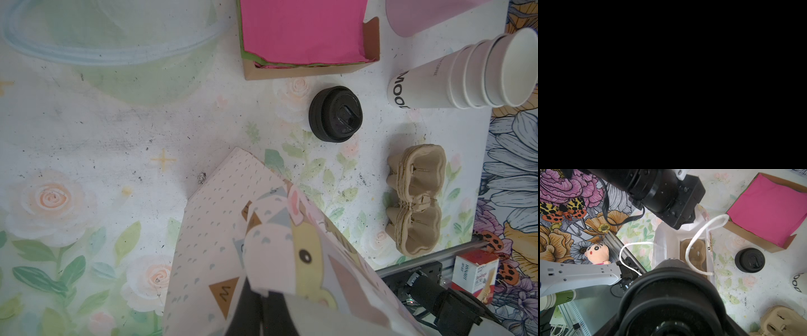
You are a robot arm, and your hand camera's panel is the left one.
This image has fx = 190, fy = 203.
The spare lid near <336, 115> lies at roughly 31.0 centimeters from the camera.
The scene depth at the pink napkin near <302, 31> is 26.9 centimeters.
Judging by eye, the spot at pixel <155, 179> is 27.4 centimeters from the camera.
The spot at pixel <151, 119> sits 26.3 centimeters from the camera.
When the spot at pixel <415, 196> and the spot at pixel <80, 259> are compared by camera distance, the farther is the spot at pixel <415, 196>.
